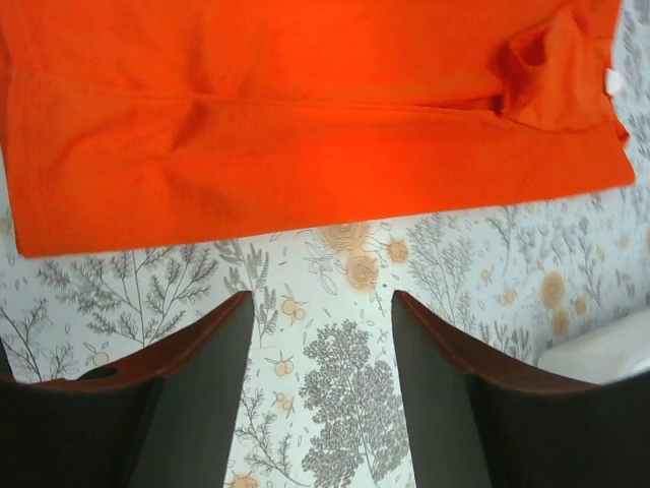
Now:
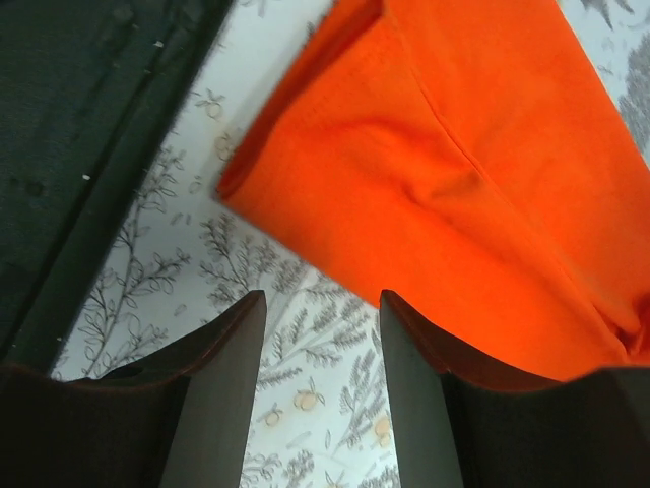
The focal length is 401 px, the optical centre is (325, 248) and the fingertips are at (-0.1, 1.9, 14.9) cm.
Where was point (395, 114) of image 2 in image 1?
[86, 124]
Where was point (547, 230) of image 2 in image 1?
[317, 84]
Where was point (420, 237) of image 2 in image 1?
[195, 175]
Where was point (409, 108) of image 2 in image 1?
[92, 112]
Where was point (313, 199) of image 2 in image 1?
[84, 215]
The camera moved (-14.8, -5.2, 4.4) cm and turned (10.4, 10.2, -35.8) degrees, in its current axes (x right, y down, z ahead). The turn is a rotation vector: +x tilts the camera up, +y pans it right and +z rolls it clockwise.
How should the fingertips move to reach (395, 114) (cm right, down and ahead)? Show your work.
In image 1: (86, 124)
Lens distortion: small
Corrected for the turn = (86, 124) rotated by (-10.4, -10.2, 35.8) degrees = (110, 48)
Disparity in x = 110 - 395 = -285 px
Pixels from centre = 110 - 325 = -215 px
Depth = (focal length * move right - pixels from centre * move ahead) / disparity = (401 * (-14.8) - (-215) * 4.4) / (-285) = (-5934.8 - (-946)) / (-285) = -4988.8 / (-285) = 17.5 cm
Right of the camera = (x - centre x) * depth / focal length = (395 - 325) * 17.5 / 401 = 3.1 cm
Down from the camera = (y - centre y) * depth / focal length = (114 - 248) * 17.5 / 401 = -5.8 cm
From the fingertips = (right, down, depth) - fingertips = (3.1, -5.8, 17.5) - (-0.1, 1.9, 14.9) = (3.2, -7.7, 2.6) cm
Would closing now pinch that exact spot? no
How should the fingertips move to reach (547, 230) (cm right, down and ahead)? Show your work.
In image 1: (317, 84)
Lens distortion: small
Corrected for the turn = (317, 84) rotated by (-10.4, -10.2, 35.8) degrees = (323, 163)
Disparity in x = 323 - 547 = -224 px
Pixels from centre = 323 - 325 = -2 px
Depth = (focal length * move right - pixels from centre * move ahead) / disparity = (401 * (-14.8) - (-2) * 4.4) / (-224) = (-5934.8 - (-8.8)) / (-224) = -5926 / (-224) = 26.5 cm
Right of the camera ~ 14.9 cm
Down from the camera ~ -1.2 cm
From the fingertips = (right, down, depth) - fingertips = (14.9, -1.2, 26.5) - (-0.1, 1.9, 14.9) = (15.0, -3.1, 11.6) cm
Would closing now pinch that exact spot? no
